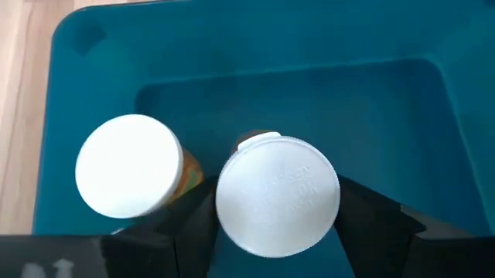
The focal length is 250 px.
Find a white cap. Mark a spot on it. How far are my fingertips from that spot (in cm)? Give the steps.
Where the fingertips would meet: pixel (273, 185), depth ≈ 11.0 cm
White cap: pixel (129, 158), depth ≈ 10.8 cm
Ahead = object depth - fingertip depth = 10.8 - 11.0 = -0.2 cm
Right of the fingertips ≈ -6.2 cm
Down from the fingertips ≈ -1.2 cm
Straight-line distance = √(ahead² + right² + down²) = √((-0.2)² + (-6.2)² + (-1.2)²) = 6.3 cm
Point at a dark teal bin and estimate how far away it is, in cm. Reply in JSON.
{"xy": [360, 76], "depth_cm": 19.2}
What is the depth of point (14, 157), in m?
0.179
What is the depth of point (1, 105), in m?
0.190
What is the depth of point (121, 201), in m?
0.103
